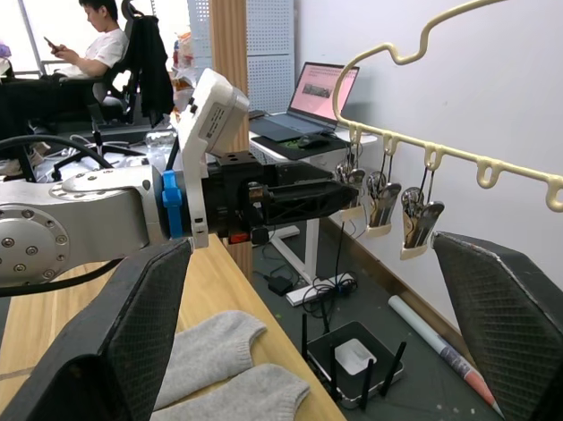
Work out how far the point at (268, 342) is from the camera's viewpoint. Report lengths in cm. Format: JSON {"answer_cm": 37}
depth check: the point at (422, 36) beyond the black box @ (355, 358)? Format: JSON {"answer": false}
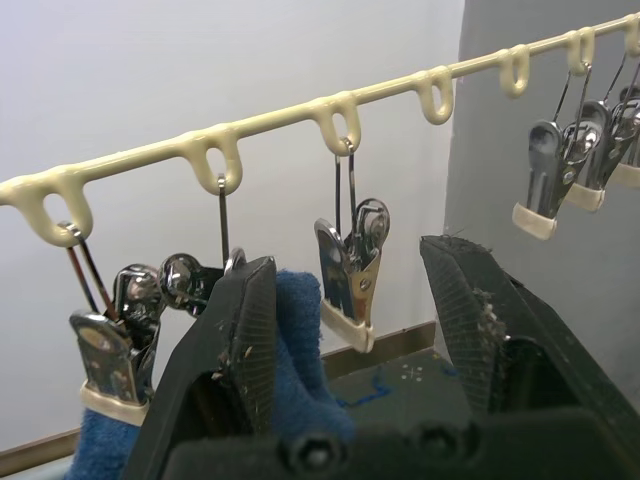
Work out how far the point at (122, 356) is from the camera's viewpoint. Report lengths in cm. Format: JSON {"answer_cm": 13}
depth check: the point at (238, 131) beyond the point at (495, 288)? Format: JSON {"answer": true}
